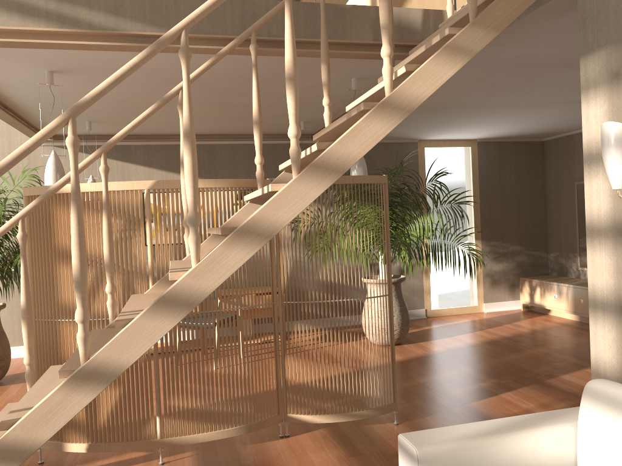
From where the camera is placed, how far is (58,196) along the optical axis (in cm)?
308

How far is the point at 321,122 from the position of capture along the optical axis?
239 inches

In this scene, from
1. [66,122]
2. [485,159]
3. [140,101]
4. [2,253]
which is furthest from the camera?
[485,159]

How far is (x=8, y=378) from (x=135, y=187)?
10.8 ft

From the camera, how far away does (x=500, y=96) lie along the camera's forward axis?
4.80 metres

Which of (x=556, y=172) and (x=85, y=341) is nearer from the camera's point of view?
(x=85, y=341)

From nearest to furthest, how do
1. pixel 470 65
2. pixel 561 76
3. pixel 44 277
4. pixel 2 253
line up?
1. pixel 44 277
2. pixel 470 65
3. pixel 561 76
4. pixel 2 253

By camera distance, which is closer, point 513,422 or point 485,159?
point 513,422

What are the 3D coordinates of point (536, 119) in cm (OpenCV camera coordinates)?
(252, -128, 604)

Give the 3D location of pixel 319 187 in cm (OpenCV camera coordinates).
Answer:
(4, -18, 220)

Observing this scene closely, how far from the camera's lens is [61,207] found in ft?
10.2

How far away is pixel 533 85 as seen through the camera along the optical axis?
444 centimetres

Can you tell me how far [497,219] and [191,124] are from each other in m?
6.27

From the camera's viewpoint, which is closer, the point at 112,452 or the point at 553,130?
the point at 112,452

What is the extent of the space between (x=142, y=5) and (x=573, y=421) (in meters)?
2.95

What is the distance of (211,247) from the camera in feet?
9.86

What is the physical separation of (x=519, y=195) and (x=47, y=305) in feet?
21.0

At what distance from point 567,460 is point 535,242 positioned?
6236 mm

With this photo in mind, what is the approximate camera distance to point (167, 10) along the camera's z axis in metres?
3.08

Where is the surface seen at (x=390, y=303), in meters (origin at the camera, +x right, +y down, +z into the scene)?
(0.52, 0.46, 3.53)

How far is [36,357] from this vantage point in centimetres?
318

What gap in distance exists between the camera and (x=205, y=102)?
4.81 metres

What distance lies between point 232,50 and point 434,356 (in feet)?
11.6
